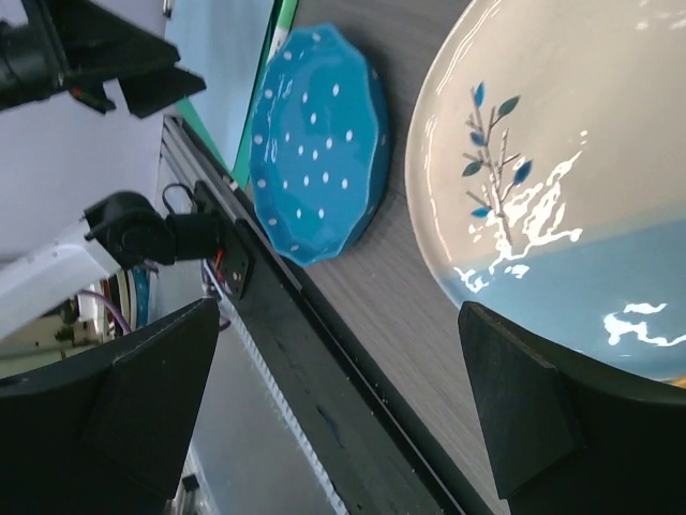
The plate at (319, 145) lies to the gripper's left.
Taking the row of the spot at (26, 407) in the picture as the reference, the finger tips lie above it.
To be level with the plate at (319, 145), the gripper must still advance 0.218 m.
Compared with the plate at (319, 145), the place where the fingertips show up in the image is lower.
